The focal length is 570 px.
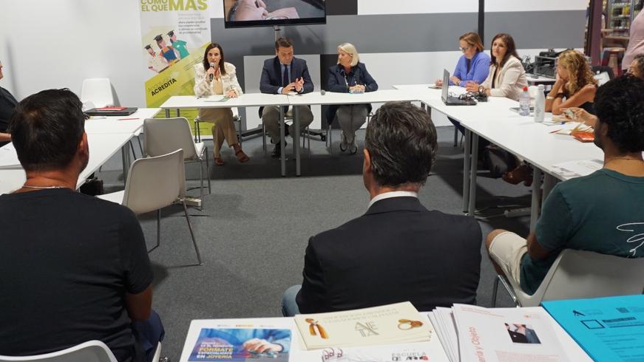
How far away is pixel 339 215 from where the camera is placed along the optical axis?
168 inches

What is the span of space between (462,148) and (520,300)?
4.18 m

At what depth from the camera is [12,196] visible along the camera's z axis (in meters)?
1.38

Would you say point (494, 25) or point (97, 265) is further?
point (494, 25)

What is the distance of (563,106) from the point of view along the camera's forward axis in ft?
13.3

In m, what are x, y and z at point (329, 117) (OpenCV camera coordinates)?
(0.08, -0.67, 6.06)

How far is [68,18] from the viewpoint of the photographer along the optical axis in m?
6.53

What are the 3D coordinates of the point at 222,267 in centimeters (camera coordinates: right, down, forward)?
(-60, 51, 340)

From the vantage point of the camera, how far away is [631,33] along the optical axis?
6.67 meters

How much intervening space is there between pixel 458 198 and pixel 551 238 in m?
2.81

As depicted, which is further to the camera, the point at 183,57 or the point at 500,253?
the point at 183,57

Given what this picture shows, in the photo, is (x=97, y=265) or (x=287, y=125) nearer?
(x=97, y=265)

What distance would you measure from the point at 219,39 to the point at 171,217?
3.27 meters

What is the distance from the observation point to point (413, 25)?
7.00m

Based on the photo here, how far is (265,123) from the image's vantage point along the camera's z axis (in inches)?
237

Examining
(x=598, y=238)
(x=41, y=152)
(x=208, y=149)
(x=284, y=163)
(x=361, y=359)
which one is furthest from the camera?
(x=208, y=149)

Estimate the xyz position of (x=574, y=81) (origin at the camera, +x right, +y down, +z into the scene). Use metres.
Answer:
(1.73, -0.69, 4.00)

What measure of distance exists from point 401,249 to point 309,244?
0.22 m

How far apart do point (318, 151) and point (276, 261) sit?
2898 mm

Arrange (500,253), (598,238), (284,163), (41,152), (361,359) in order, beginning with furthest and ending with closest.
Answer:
1. (284,163)
2. (500,253)
3. (598,238)
4. (41,152)
5. (361,359)

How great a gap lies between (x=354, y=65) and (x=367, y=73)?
159mm

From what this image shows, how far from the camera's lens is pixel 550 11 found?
709cm

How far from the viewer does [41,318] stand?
1.31 m
